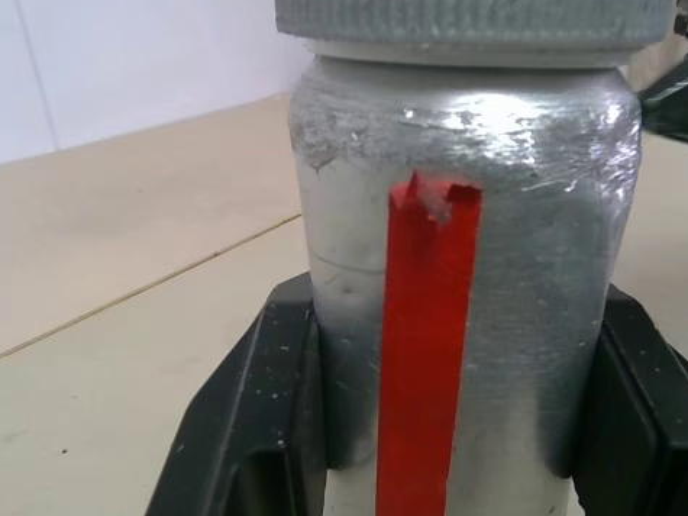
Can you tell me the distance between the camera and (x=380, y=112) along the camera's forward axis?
6.0 cm

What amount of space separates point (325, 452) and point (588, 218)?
4.5cm

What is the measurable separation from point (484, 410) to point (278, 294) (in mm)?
31

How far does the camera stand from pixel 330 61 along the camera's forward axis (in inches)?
2.55

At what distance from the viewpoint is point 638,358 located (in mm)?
65

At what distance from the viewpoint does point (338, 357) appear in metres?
0.072

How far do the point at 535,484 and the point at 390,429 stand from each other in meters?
0.025

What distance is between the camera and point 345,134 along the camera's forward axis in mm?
62

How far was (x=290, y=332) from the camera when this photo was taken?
0.072 m

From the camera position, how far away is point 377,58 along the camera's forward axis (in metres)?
0.060

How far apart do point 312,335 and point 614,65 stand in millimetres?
47

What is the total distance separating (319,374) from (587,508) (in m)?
0.039

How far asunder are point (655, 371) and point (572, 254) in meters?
0.017

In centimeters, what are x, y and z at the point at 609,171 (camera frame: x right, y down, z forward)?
(2.9, -0.9, 6.0)

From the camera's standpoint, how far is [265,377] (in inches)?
2.59

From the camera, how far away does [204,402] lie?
0.065m

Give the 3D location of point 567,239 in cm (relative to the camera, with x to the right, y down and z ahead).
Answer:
(2.4, -0.2, 6.0)

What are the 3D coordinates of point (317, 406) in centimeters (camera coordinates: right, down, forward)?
(-0.3, 1.9, 7.3)
